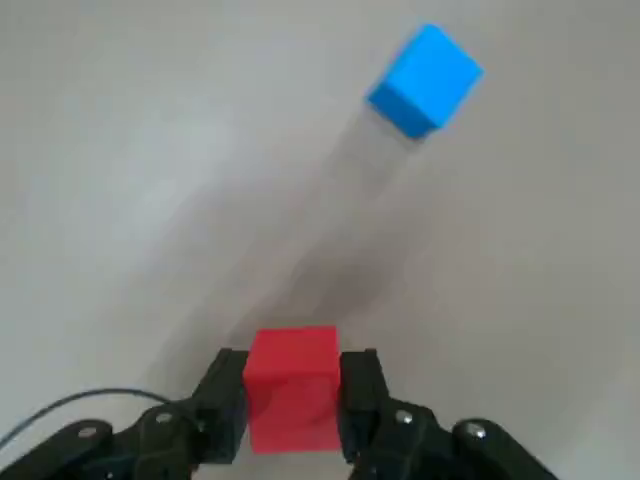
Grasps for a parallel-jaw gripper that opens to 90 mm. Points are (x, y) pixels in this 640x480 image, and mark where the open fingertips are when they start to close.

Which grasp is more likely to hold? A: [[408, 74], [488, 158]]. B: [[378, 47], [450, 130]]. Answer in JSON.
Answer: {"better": "B", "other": "finger_hits_object"}

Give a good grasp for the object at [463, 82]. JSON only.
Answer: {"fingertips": [[374, 51], [454, 125]]}

